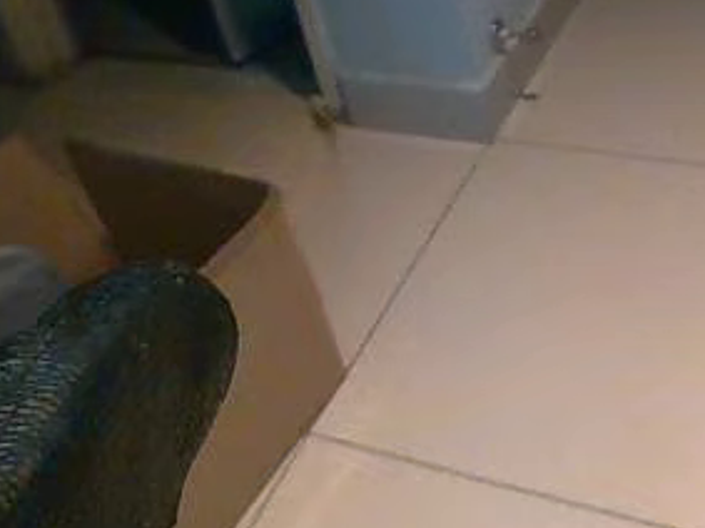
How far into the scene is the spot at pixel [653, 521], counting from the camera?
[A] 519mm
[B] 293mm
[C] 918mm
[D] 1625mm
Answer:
[C] 918mm
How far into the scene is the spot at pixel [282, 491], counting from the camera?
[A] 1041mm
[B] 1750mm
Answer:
[A] 1041mm
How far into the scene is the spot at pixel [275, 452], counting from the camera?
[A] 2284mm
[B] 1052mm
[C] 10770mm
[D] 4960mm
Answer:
[B] 1052mm
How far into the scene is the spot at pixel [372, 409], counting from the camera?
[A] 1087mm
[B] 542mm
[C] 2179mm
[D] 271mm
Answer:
[A] 1087mm
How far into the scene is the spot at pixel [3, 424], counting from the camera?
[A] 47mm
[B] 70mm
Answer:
[B] 70mm
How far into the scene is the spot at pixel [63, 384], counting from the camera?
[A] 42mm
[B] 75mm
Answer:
[B] 75mm
